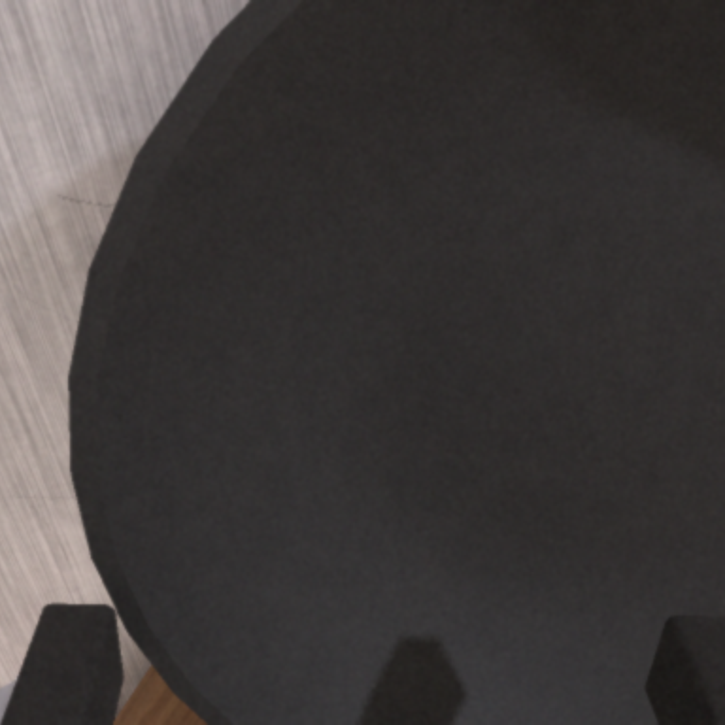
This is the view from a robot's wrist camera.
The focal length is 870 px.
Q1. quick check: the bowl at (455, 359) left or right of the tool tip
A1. Right

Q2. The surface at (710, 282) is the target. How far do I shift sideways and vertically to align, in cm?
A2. Right 4.4 centimetres, up 3.3 centimetres

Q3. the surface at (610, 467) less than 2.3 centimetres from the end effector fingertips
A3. No

